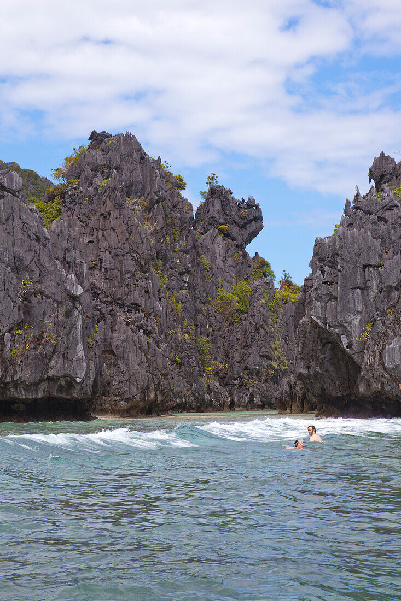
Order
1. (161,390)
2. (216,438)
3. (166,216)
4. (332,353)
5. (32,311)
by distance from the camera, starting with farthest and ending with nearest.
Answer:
1. (166,216)
2. (161,390)
3. (332,353)
4. (32,311)
5. (216,438)

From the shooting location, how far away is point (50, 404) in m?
38.7

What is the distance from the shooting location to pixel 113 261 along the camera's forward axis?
167 feet

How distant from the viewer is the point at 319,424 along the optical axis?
107 feet

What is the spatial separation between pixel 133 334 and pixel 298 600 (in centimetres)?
4428

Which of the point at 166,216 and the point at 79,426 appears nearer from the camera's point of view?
the point at 79,426

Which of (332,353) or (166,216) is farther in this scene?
(166,216)

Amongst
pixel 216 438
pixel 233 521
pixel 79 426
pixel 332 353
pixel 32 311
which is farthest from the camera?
pixel 332 353

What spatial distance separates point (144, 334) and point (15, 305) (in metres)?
18.0

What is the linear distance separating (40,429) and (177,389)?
105 feet

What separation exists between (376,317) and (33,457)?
28854 millimetres

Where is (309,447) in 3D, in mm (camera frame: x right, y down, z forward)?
(3951, 5351, 18641)

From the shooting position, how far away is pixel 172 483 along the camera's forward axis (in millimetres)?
11852

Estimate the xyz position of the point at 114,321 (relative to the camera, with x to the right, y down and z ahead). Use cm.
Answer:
(-823, 201, 4891)

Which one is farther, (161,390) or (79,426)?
(161,390)

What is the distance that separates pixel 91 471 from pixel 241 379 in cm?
6663

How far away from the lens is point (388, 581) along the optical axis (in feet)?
19.5

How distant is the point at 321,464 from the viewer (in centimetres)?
1474

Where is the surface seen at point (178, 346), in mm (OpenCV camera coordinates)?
(-2694, 5623, 63219)

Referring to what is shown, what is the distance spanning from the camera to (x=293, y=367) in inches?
2056

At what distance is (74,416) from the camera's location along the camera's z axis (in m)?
39.9

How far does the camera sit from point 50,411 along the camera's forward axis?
38.4 meters

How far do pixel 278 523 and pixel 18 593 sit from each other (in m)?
4.37
